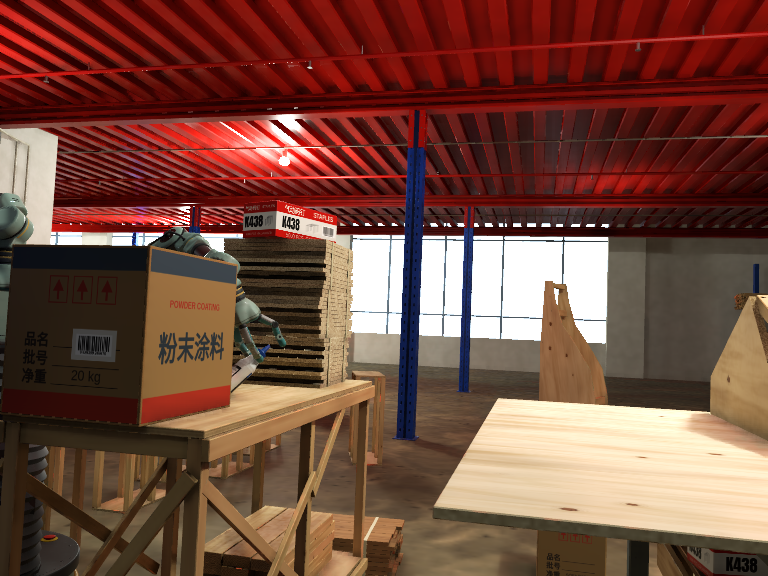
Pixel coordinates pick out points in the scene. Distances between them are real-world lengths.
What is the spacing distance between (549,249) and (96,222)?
1045.6 cm

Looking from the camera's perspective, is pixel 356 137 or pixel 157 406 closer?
pixel 157 406

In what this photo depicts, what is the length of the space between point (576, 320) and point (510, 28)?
38.055 ft

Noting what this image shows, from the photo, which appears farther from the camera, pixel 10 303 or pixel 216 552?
pixel 216 552

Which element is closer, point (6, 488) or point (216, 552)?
point (6, 488)

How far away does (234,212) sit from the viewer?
12627 millimetres

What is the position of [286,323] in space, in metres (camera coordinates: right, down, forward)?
(-0.299, 0.109, 2.004)

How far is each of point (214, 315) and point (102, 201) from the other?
11.16m

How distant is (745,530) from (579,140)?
21.655ft

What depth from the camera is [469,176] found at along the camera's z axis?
27.486 feet

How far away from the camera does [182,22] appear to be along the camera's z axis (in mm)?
4552

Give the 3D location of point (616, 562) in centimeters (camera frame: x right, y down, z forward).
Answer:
(96.5, 114.0, 271.8)

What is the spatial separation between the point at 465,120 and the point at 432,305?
9736mm

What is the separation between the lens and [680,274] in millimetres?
14816

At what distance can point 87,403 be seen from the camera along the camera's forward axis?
1.17m

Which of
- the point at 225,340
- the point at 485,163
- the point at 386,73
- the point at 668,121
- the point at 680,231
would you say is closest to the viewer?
the point at 225,340

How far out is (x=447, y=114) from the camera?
6273 millimetres

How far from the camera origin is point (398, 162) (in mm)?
8509

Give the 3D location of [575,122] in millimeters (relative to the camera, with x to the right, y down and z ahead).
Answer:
(1931, -1669, 6601)

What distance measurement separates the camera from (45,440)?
122.3 cm

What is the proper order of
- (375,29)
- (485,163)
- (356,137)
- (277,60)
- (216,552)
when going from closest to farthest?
1. (216,552)
2. (375,29)
3. (277,60)
4. (356,137)
5. (485,163)

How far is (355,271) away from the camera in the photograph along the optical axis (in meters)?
16.68

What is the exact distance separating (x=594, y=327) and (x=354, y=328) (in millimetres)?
5809
